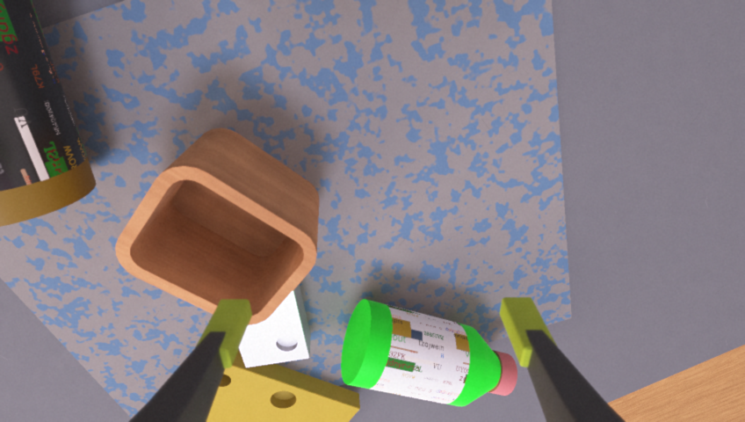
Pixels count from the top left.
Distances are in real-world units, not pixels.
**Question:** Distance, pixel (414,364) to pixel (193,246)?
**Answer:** around 5.9 in

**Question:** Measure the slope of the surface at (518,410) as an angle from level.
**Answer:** around 0 degrees

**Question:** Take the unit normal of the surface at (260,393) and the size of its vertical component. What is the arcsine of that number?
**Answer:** around 90 degrees

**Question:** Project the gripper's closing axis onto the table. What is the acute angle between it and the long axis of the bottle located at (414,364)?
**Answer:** around 23 degrees

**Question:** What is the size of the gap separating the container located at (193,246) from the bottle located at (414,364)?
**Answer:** around 2.5 in

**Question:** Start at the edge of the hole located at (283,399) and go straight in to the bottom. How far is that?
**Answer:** around 0.3 in

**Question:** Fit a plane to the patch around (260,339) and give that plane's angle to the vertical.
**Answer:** around 90 degrees

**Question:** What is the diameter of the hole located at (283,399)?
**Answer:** around 0.8 in

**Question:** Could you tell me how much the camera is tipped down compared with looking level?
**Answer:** around 63 degrees

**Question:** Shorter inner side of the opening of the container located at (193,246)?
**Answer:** around 2.1 in

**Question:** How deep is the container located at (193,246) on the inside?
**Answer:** around 2.2 in

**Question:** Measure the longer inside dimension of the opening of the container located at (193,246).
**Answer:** around 2.7 in

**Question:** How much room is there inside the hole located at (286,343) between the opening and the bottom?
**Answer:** around 0.2 in

